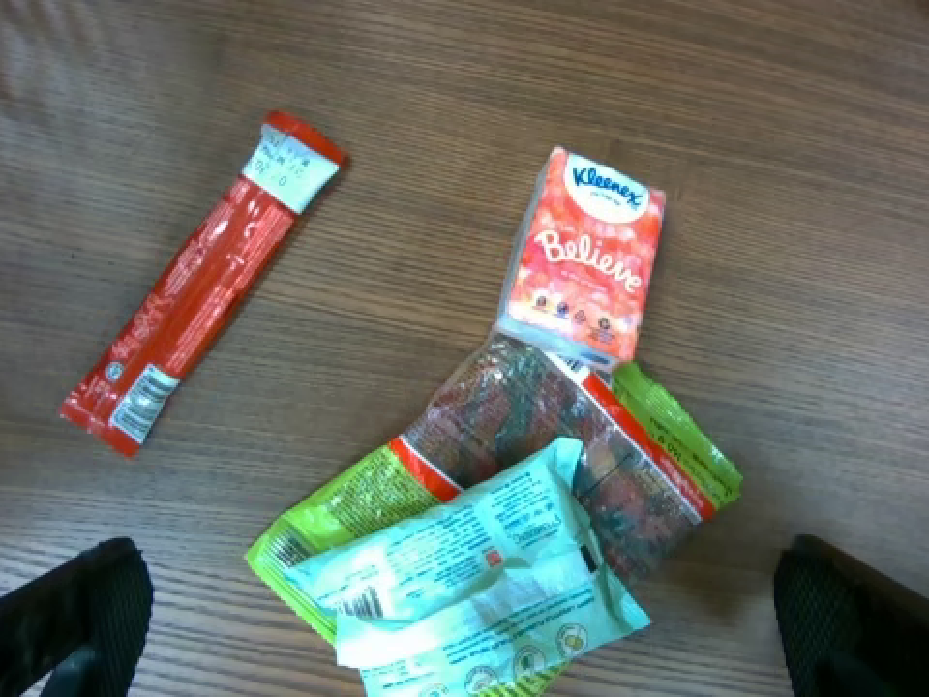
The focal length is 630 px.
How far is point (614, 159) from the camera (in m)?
0.272
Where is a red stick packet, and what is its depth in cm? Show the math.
Pixel: (113, 403)
Endpoints: (95, 434), (313, 128)
Span in the image = √((313 − 95)² + (434 − 128)²) = 376 px
True span ≈ 15.2 cm
Distance = focal length × true span / span in the image = 630 × 15.2 / 376 = 25.5 cm
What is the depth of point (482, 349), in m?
0.257
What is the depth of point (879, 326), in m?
0.296
